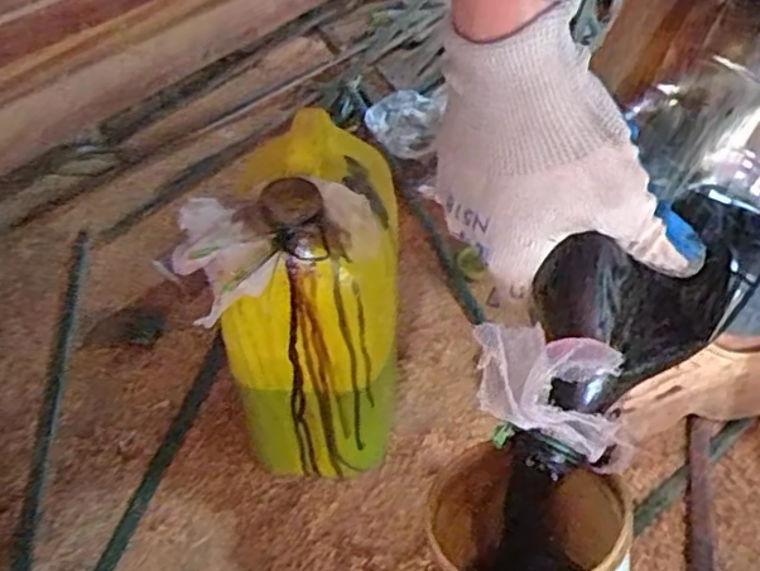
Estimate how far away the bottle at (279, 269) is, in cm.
60.4
